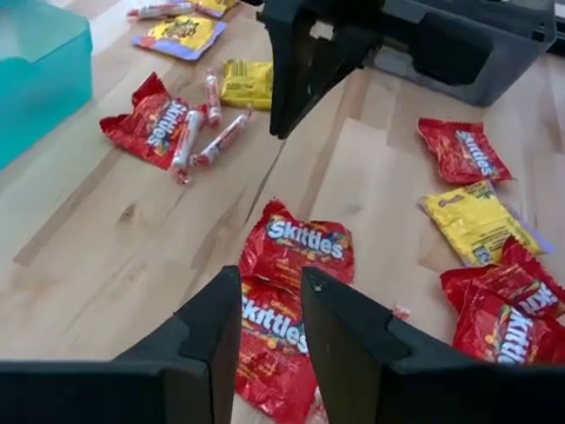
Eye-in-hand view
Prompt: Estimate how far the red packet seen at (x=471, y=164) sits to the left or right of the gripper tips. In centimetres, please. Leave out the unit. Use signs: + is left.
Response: -20.5

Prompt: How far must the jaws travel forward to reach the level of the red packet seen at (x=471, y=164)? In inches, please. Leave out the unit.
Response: 9.8

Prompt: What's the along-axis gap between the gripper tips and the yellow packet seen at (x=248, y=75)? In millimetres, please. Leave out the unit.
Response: 302

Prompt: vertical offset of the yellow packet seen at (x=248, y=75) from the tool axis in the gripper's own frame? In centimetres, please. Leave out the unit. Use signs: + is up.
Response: 5.6

